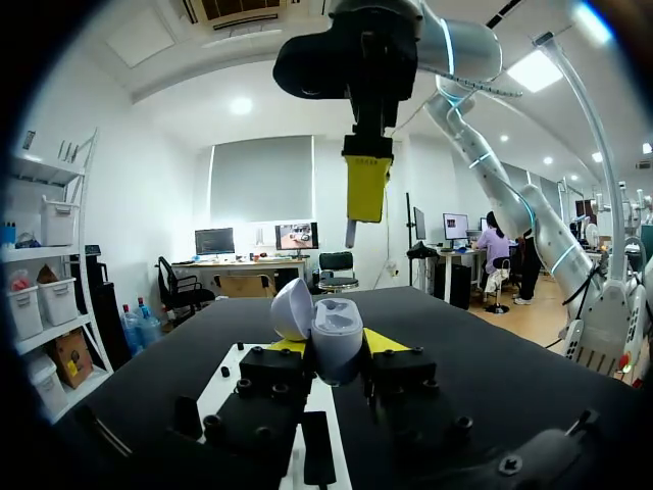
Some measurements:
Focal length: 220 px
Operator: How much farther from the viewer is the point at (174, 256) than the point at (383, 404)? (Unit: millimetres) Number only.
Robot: 2151
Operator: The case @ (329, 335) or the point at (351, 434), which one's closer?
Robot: case @ (329, 335)
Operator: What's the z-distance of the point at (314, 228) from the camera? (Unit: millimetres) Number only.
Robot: 2646
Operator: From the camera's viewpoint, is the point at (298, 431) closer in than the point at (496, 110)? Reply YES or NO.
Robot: YES.
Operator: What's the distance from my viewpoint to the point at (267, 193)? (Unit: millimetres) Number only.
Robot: 2782
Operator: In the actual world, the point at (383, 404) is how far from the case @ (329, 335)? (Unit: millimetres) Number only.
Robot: 41
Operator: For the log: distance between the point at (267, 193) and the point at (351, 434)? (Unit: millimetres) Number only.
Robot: 2958
